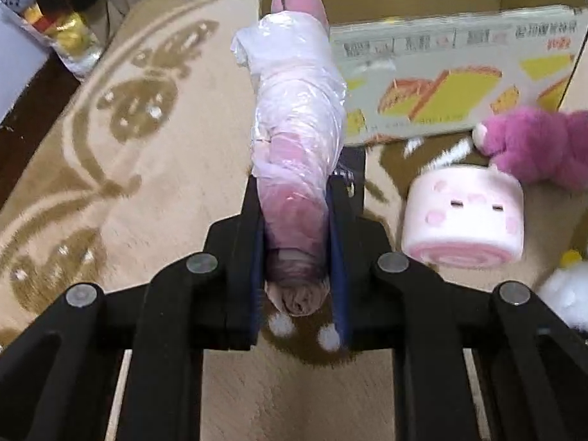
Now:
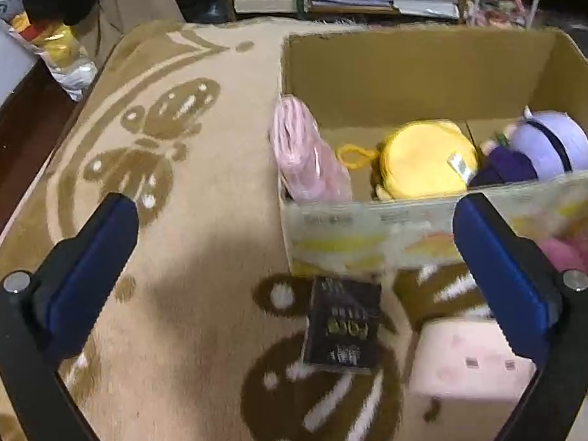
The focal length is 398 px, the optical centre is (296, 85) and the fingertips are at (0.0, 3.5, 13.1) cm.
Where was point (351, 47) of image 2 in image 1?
out of view
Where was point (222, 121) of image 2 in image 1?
[220, 46]
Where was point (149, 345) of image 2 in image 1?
[150, 232]
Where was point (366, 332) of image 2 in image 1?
[353, 191]
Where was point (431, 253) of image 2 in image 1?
[408, 115]
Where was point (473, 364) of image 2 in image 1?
[458, 205]
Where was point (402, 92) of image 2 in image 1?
out of view
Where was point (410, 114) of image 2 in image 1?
[386, 12]
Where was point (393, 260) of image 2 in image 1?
[372, 123]
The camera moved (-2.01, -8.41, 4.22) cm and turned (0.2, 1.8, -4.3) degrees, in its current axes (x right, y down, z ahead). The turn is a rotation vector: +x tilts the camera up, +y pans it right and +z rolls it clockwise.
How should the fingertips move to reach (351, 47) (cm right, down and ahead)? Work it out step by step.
Match in image 1: out of view, so can't triangulate
Estimated depth ≈ 29.8 cm
Right of the camera = (x - centre x) * depth / focal length = (351 - 296) * 29.8 / 398 = 4.1 cm
Down from the camera = (y - centre y) * depth / focal length = (47 - 85) * 29.8 / 398 = -2.8 cm
From the fingertips = (right, down, depth) - fingertips = (4.1, -2.8, 29.8) - (0.0, 3.5, 13.1) = (4.1, -6.3, 16.7) cm
Would the fingertips close on that exact spot? no
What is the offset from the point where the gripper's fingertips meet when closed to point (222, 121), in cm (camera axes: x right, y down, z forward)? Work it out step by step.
Match in image 1: (220, 46)
Lens distortion: small
Corrected for the turn = (220, 46) rotated by (-0.2, -1.8, 4.3) degrees = (210, 41)
Shift in y = 41 - 121 = -80 px
Pixels from centre = 41 - 85 = -44 px
Depth = (focal length * move down - pixels from centre * move ahead) / shift = (398 * (-8.41) - (-44) * 4.22) / (-80) = (-3347.18 - (-185.68)) / (-80) = -3161.5 / (-80) = 39.5 cm
Right of the camera = (x - centre x) * depth / focal length = (222 - 296) * 39.5 / 398 = -7.3 cm
Down from the camera = (y - centre y) * depth / focal length = (121 - 85) * 39.5 / 398 = 3.6 cm
From the fingertips = (right, down, depth) - fingertips = (-7.3, 3.6, 39.5) - (0.0, 3.5, 13.1) = (-7.3, 0.1, 26.4) cm
Would the fingertips close on that exact spot? no
